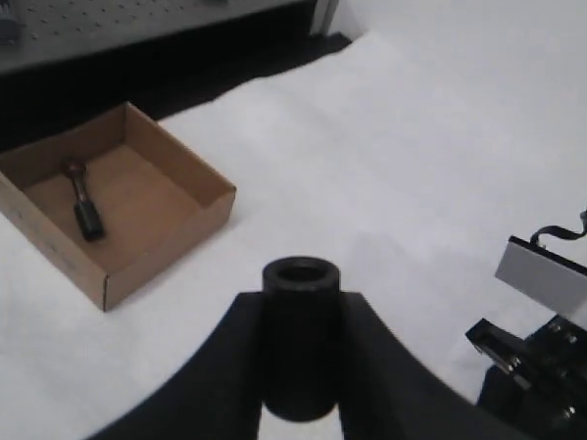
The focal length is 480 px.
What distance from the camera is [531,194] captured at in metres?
0.680

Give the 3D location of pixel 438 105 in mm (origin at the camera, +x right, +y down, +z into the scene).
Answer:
(231, -183, 766)

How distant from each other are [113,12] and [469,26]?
0.506 m

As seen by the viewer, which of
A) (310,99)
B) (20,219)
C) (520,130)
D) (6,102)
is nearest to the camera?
(20,219)

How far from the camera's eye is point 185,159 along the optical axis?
47.0 cm

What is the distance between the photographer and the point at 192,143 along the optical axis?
0.545 m

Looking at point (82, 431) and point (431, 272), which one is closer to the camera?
point (82, 431)

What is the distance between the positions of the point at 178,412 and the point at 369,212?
1.647 feet

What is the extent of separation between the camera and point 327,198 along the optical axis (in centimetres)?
55.3

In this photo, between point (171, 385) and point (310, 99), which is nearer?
point (171, 385)

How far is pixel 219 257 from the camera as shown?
45.7cm

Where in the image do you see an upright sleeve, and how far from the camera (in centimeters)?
[301,349], 10.6 centimeters

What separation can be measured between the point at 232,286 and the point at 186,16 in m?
0.369

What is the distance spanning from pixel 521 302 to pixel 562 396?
0.262 m

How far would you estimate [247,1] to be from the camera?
0.683 metres

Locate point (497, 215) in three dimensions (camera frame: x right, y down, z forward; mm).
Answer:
(262, -7, 626)

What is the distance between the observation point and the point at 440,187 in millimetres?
629

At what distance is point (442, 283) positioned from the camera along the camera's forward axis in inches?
20.50
